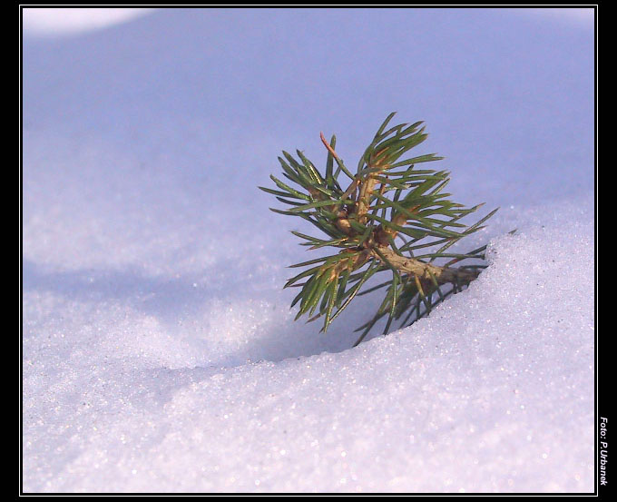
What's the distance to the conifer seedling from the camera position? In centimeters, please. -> ~26 centimetres
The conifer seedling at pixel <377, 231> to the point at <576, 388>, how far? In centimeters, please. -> ~7 centimetres
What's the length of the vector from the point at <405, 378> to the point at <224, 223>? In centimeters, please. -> ~14 centimetres
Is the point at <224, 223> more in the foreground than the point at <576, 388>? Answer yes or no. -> No
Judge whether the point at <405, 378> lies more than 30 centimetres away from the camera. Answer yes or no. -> No
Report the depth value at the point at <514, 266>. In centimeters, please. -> ~27 centimetres
